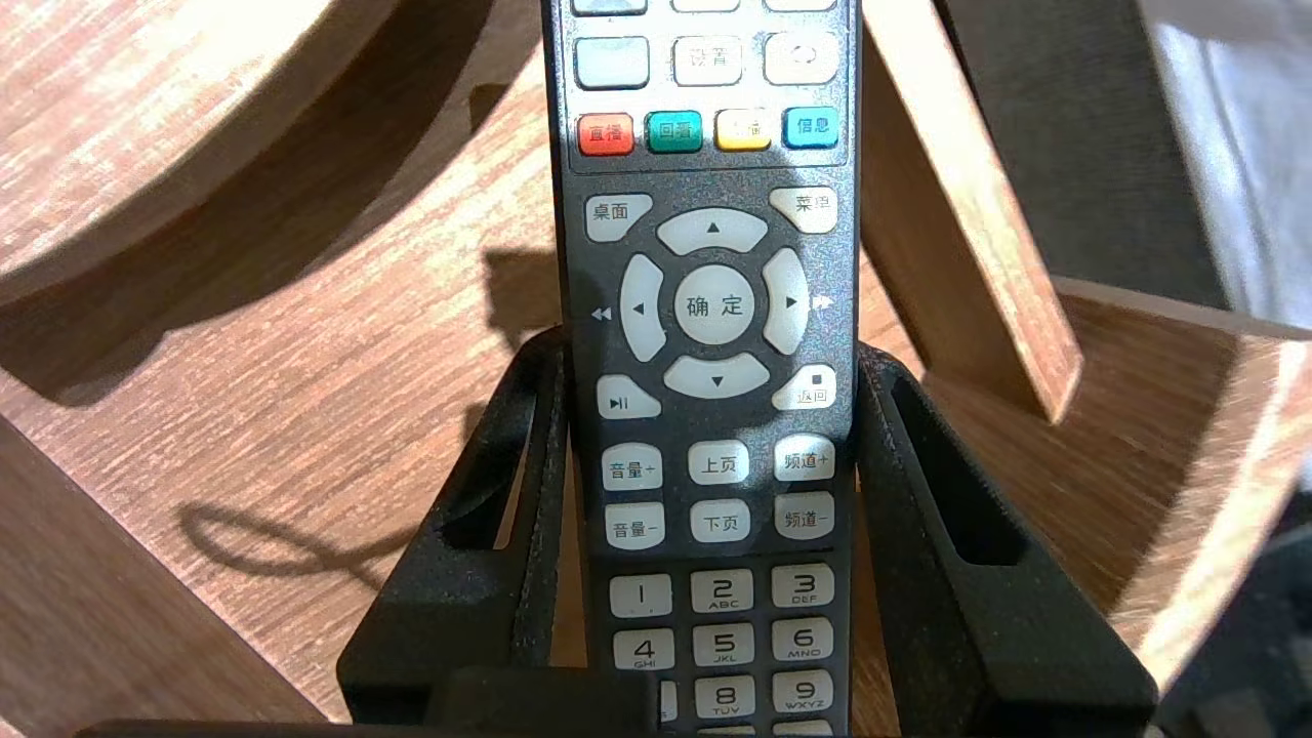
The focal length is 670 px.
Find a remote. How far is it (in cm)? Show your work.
Pixel: (699, 85)
Endpoints: (569, 367), (854, 367)
Span in pixels = 854 - 569 = 285 px
Real span ≈ 3.9 cm
Distance = focal length × real span / span in pixels = 670 × 3.9 / 285 = 9.2 cm
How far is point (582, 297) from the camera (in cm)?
9.0
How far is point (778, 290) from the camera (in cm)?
9.0
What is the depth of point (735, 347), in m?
0.091
